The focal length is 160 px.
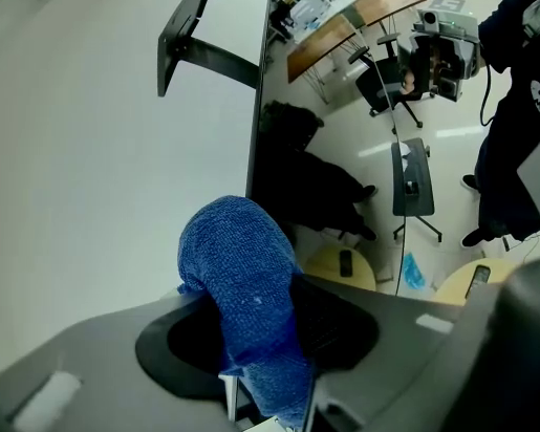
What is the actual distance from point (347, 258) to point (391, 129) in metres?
1.37

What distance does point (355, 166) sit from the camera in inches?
61.64

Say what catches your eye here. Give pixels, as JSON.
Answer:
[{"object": "cloth", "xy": [244, 283]}]

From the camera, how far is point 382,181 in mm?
1354

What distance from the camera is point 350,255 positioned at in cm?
93.2

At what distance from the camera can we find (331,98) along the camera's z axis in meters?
1.77

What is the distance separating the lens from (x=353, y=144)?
1.58 metres

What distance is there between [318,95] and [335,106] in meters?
0.40

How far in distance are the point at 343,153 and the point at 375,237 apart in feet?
3.21

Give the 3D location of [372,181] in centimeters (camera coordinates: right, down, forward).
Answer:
(102.9, -32.2, 142.8)

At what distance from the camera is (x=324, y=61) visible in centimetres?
179.1

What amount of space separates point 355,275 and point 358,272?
0.078 feet

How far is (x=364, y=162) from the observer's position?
1497 millimetres

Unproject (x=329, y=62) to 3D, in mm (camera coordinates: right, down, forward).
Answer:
(980, -2306, 1731)

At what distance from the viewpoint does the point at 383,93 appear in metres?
0.83
